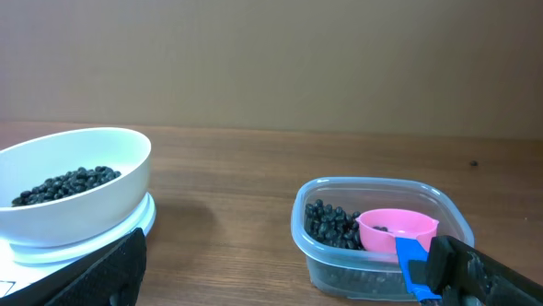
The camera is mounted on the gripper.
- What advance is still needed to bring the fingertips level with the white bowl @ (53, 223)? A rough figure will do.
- Close to 130 mm.
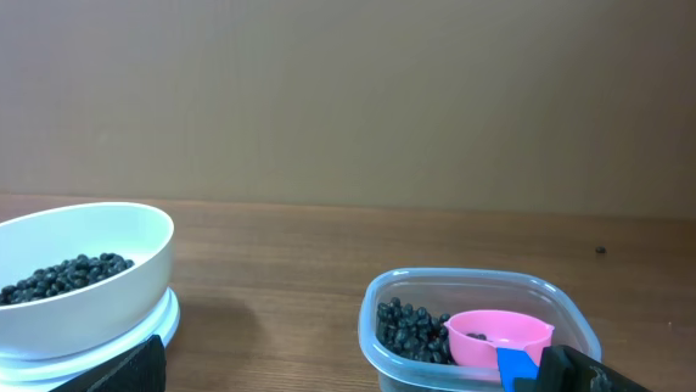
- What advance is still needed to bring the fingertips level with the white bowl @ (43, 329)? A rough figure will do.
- Close to 130 mm.
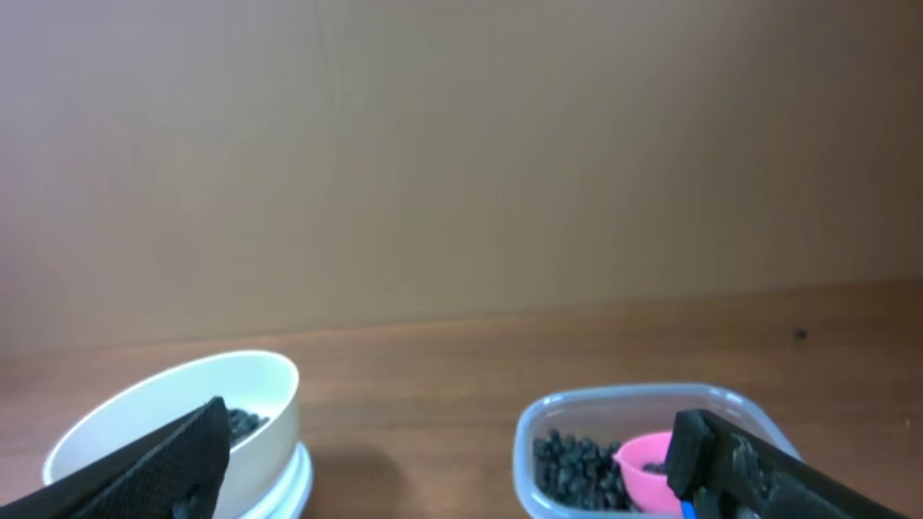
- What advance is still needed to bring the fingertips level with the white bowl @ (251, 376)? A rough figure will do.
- Close to 265 mm.
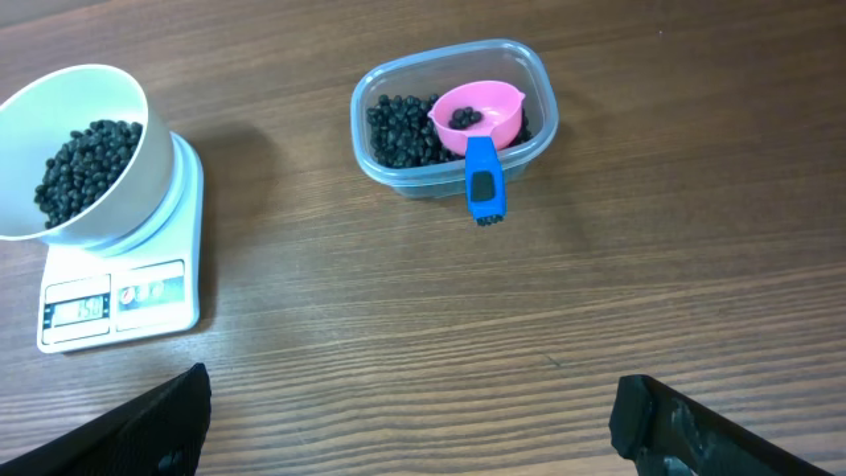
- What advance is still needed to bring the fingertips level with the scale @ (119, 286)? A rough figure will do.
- Close to 258 mm.
